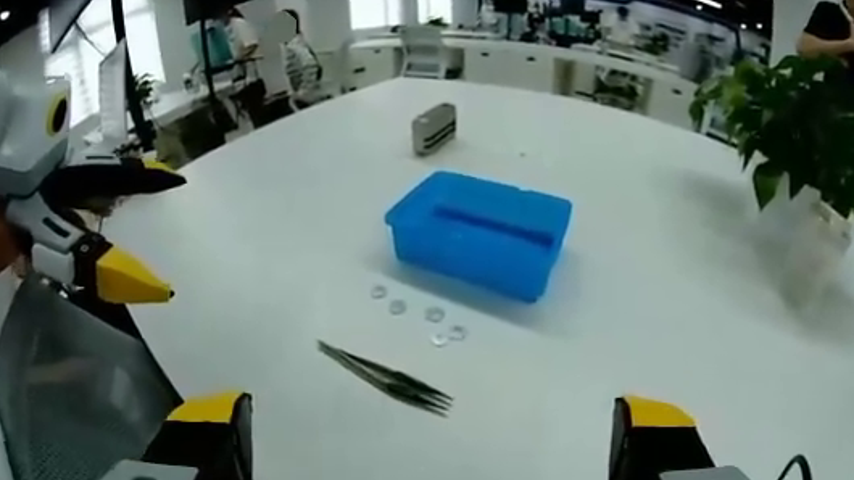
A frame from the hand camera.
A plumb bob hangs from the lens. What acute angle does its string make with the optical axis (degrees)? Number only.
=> 53
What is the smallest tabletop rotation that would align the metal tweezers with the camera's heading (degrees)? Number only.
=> 59
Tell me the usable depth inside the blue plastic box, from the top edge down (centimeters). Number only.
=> 4.8
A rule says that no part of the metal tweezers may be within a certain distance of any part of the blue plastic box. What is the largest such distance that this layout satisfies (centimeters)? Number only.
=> 10.7
